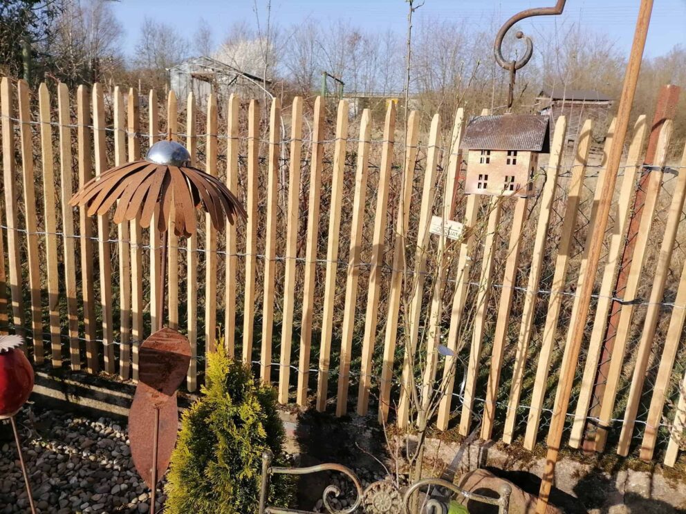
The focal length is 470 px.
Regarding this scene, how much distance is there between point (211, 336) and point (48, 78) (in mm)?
11697

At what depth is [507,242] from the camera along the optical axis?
4625mm

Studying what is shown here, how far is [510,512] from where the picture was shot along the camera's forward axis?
2609 mm

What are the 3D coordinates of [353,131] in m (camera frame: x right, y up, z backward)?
(0.16, 1.89, -7.04)

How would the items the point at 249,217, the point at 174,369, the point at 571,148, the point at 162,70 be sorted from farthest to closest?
the point at 162,70 → the point at 571,148 → the point at 249,217 → the point at 174,369

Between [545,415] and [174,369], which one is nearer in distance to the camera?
[174,369]

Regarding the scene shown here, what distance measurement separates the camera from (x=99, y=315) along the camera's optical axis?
4332 millimetres

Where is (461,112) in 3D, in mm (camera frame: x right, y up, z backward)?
(649, 793, -2555)

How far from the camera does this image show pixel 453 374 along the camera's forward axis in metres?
2.74

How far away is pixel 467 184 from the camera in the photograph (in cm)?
227

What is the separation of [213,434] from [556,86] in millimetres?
7406

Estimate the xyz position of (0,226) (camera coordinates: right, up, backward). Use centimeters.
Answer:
(-246, 22, -336)

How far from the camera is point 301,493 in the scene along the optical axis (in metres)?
2.88

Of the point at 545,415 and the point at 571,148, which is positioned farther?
the point at 571,148

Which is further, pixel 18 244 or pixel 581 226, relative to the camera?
pixel 581 226

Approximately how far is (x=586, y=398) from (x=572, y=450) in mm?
369

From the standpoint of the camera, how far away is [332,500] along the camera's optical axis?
2869 mm

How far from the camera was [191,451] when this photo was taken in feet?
7.86

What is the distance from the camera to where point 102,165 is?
10.2ft

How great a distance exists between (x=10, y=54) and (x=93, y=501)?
11648mm

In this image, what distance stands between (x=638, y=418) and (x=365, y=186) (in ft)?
8.20

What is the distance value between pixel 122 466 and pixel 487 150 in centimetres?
294

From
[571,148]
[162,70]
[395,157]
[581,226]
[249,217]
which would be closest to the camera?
[249,217]
